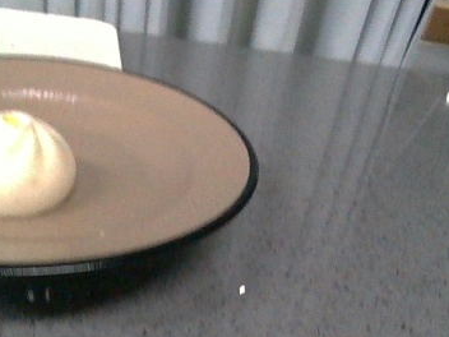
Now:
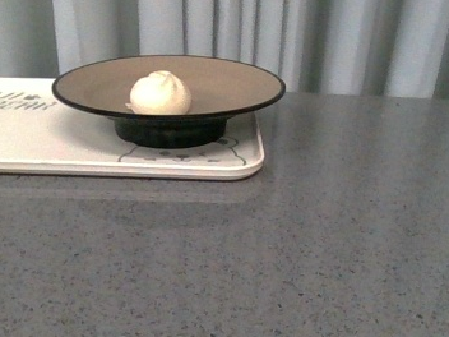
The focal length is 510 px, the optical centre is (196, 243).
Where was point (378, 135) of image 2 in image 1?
[243, 85]
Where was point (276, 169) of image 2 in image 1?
hidden
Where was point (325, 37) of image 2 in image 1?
out of view
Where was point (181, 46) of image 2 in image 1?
out of view
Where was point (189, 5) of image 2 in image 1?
out of view
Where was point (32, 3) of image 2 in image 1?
out of view
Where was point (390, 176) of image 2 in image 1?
[253, 122]
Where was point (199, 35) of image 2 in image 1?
out of view
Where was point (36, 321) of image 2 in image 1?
out of view
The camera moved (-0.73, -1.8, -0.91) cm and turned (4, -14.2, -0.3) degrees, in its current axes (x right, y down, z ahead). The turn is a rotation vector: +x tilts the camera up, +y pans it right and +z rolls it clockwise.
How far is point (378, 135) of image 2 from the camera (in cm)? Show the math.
In image 1: (243, 85)
Lens distortion: small
With the camera's turn undone = (243, 85) rotated by (-4, 14.2, 0.3) degrees = (375, 116)
Shift in y = 116 - 135 = -19 px
Pixels from centre = 116 - 243 = -127 px
Depth = (focal length * move down - pixels from centre * move ahead) / shift = (510 * (-1.8) - (-127) * (-0.91)) / (-19) = (-918 - 115.57) / (-19) = -1033.57 / (-19) = 54.4 cm
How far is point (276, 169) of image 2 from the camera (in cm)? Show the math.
In image 1: hidden, so can't triangulate
Depth by eye ~ 45.7 cm
